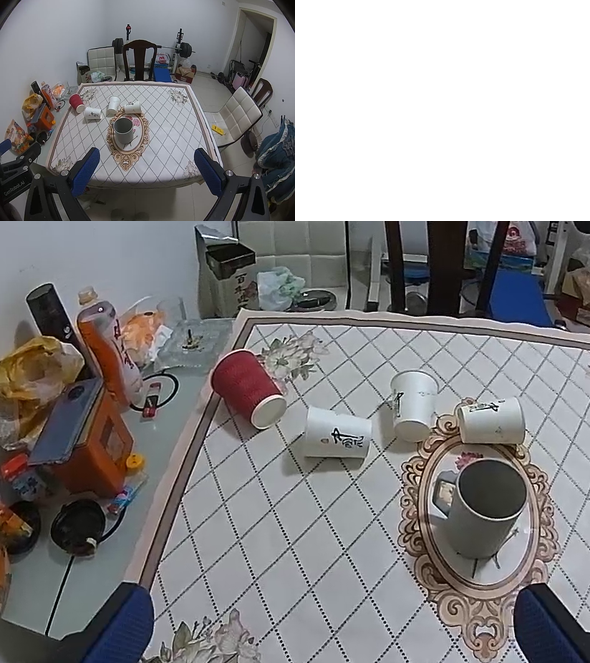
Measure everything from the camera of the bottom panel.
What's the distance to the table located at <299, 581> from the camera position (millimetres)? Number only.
508
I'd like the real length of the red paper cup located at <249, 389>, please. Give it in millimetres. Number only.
131
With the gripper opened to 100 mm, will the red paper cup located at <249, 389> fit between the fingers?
yes
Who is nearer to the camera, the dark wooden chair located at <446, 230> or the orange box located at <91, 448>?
orange box
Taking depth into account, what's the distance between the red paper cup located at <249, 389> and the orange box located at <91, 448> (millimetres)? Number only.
243
